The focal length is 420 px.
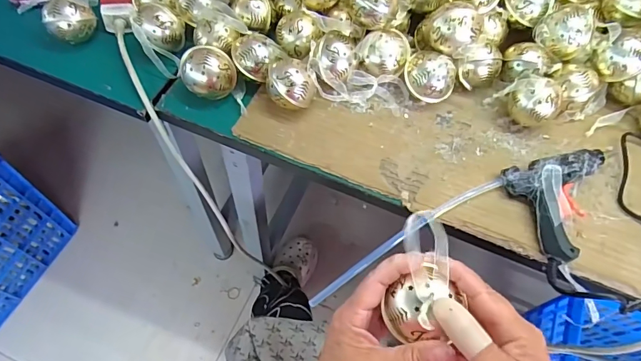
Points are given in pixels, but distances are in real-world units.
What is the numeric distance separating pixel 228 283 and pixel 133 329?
0.267 m

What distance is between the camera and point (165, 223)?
1.205 metres

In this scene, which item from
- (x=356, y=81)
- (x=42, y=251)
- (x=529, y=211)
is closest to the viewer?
(x=529, y=211)

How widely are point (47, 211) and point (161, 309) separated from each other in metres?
0.385

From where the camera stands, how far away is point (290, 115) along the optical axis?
0.495 m

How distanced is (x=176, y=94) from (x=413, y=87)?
10.95 inches

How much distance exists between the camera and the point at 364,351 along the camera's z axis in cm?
30.1

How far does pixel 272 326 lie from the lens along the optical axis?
519mm

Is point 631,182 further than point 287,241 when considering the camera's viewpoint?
No

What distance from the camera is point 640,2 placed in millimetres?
511

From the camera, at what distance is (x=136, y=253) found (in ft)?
3.896

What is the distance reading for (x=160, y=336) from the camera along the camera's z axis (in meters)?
1.114

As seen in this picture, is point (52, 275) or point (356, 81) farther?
point (52, 275)

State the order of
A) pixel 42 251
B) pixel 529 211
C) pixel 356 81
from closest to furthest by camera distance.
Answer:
pixel 529 211 < pixel 356 81 < pixel 42 251

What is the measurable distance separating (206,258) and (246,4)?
820mm

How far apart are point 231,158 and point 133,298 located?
72.9 cm

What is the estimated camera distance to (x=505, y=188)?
1.510 ft

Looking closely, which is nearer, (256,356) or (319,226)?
(256,356)

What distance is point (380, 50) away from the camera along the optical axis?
48.6cm

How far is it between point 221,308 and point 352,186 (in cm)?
81.1

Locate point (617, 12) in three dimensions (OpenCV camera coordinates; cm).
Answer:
(37.0, -20.9, 53.0)

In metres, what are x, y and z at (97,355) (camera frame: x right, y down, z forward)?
(-0.566, 0.445, 1.080)

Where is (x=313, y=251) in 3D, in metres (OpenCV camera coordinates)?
(-0.019, 0.195, 1.164)
